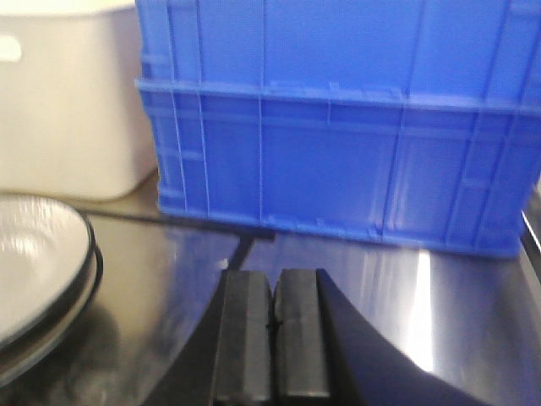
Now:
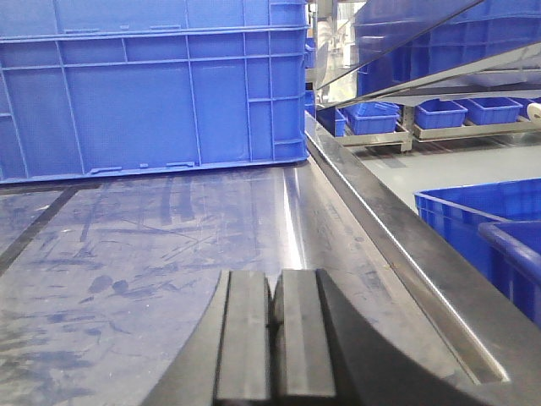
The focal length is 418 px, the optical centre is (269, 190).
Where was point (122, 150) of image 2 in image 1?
[304, 208]
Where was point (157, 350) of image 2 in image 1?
out of view
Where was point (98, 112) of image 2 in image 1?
[287, 169]
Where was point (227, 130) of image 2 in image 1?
[424, 209]
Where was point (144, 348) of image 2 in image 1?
out of view
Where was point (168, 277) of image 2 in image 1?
out of view
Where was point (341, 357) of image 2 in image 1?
on the gripper
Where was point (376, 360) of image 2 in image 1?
on the gripper
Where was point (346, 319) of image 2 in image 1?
on the gripper
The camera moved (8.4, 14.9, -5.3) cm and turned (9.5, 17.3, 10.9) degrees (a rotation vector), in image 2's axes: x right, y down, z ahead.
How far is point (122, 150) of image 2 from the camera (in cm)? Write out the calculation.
In image 1: (304, 208)
Lens distortion: small
With the camera's turn undone = (304, 208) rotated by (-9.5, -17.3, -10.9) degrees = (186, 285)
Parallax in y = 285 - 150 = 135 px
Pixels from centre = 285 - 190 = 95 px
Depth = (focal length × move down - pixels from centre × move ahead) / parallax = (418 × 14.9 - 95 × (-5.3)) / 135 = (6228.2 - (-503.5)) / 135 = 6731.7 / 135 = 49.9 cm
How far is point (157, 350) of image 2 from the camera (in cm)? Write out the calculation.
In image 1: out of view, so can't triangulate
Estimated depth ≈ 23.4 cm
